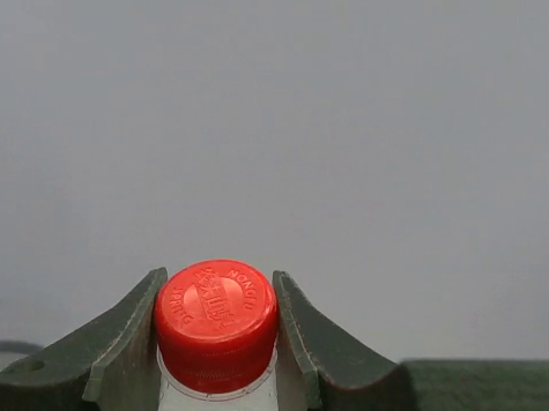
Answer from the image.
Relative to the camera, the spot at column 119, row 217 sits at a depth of sixty centimetres.
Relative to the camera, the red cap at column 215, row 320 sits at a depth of eleven centimetres.
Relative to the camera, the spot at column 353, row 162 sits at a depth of sixty-one centimetres.
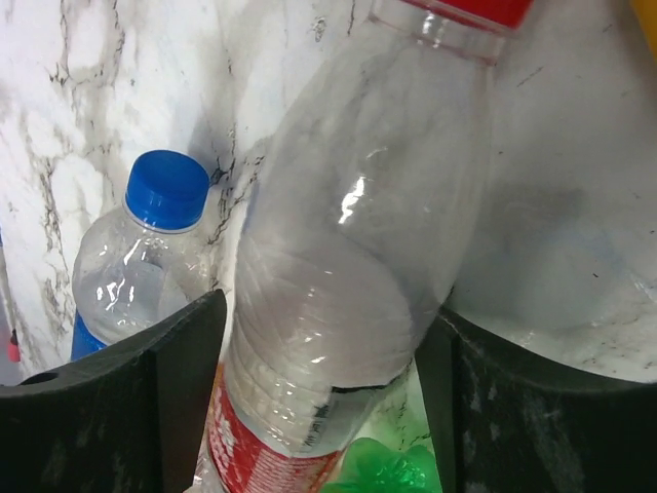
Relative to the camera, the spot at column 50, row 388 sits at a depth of seven centimetres.
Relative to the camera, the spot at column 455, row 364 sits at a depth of nine centimetres.
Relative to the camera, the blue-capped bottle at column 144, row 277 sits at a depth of eighteen centimetres.
